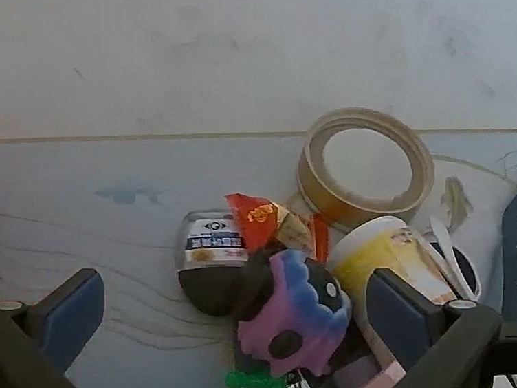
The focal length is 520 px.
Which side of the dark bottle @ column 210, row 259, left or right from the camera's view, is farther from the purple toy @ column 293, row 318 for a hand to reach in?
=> left
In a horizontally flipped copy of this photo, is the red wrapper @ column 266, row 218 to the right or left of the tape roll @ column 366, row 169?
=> right
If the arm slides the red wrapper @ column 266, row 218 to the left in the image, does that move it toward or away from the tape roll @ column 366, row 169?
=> away from
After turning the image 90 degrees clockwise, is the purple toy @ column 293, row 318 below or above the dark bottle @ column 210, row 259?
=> below
